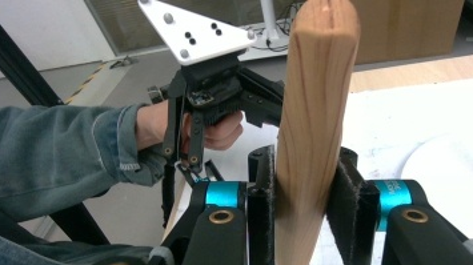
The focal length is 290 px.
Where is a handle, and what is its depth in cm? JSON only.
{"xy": [325, 28], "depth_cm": 6.5}
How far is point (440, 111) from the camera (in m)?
0.398
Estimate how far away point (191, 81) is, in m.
0.245
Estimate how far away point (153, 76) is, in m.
2.146
